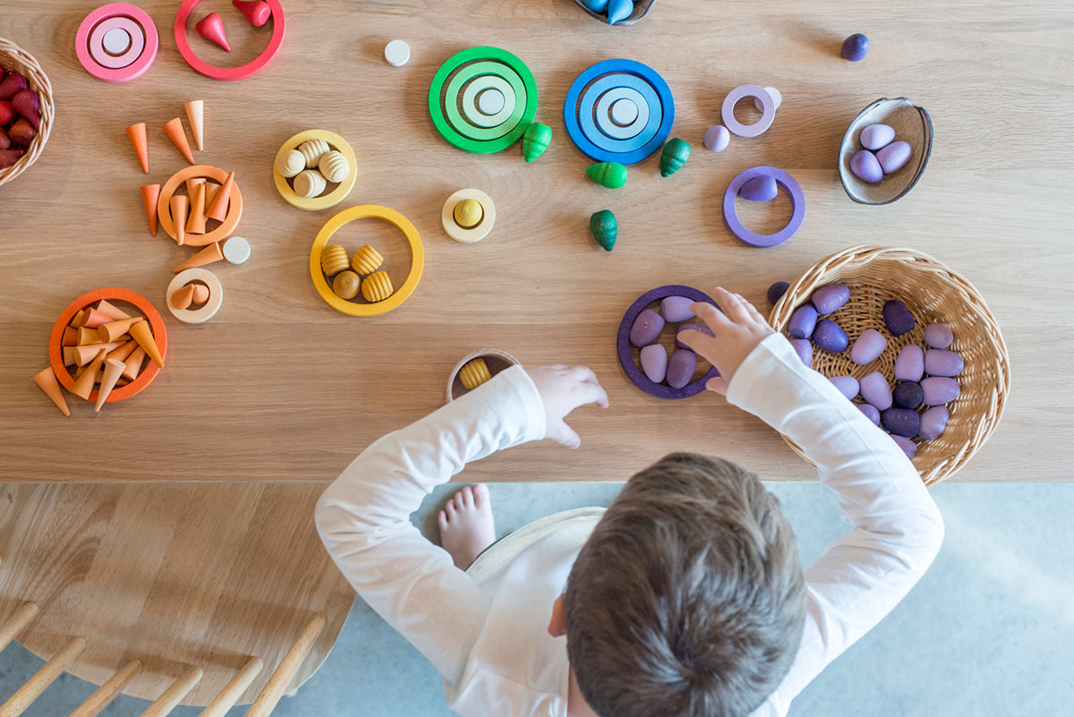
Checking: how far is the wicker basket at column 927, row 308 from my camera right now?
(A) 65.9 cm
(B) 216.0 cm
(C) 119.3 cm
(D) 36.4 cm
A
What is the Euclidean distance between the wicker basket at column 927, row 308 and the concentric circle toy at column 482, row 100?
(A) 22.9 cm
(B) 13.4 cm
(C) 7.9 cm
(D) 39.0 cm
D
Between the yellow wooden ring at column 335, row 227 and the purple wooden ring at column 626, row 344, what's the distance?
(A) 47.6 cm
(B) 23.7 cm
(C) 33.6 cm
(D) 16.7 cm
B
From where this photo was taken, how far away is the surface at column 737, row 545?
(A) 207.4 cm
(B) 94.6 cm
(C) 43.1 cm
C
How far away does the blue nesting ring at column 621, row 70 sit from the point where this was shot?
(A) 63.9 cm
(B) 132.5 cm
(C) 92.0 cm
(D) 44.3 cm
A
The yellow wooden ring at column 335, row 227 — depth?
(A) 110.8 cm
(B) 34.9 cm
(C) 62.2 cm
C
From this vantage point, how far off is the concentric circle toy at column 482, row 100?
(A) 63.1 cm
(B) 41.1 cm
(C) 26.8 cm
A
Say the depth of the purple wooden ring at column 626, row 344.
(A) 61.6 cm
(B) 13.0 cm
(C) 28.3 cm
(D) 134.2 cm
A
